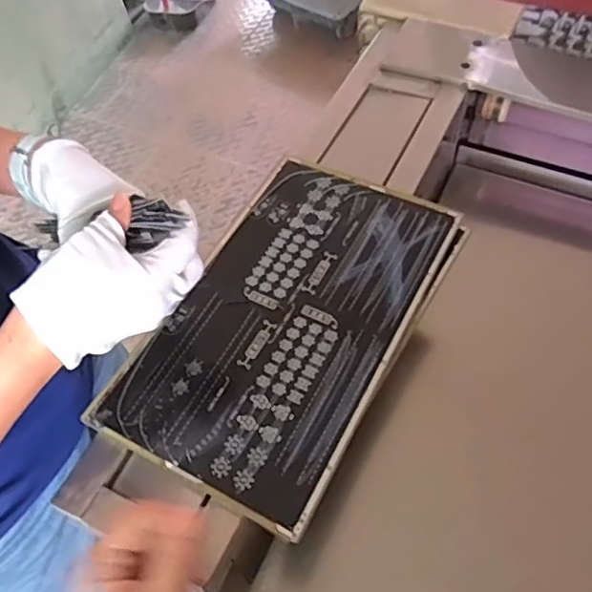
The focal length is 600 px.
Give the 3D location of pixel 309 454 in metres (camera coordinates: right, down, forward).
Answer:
(0.011, 0.121, 0.457)

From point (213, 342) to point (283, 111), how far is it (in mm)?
1810

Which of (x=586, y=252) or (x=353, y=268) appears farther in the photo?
(x=586, y=252)

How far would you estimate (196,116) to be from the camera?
7.349 feet

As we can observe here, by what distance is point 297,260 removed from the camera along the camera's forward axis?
565 mm

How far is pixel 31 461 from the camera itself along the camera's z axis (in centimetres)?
54.9

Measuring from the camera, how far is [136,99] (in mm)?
2341

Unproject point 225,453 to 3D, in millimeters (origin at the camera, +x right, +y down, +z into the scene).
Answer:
(-54, 122, 464)

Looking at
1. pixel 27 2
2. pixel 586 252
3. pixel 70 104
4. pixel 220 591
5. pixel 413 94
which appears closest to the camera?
pixel 220 591

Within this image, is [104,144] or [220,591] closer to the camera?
[220,591]

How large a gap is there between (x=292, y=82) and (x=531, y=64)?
1551 millimetres

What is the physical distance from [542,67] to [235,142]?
143.6 cm

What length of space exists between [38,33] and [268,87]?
2.756 ft

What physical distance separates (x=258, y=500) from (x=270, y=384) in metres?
0.094

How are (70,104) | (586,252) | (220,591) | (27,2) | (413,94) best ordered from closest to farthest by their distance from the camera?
(220,591), (413,94), (586,252), (27,2), (70,104)

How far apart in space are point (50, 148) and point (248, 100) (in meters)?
1.868

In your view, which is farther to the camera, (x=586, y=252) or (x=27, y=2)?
(x=27, y=2)

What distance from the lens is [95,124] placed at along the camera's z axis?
7.434 feet

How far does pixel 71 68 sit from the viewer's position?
7.537 ft

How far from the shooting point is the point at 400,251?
56.0 cm

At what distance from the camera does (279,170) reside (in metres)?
0.636

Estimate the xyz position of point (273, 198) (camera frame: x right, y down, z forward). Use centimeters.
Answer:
(-2.3, -10.0, 61.4)

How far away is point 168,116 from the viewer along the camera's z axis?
7.432ft
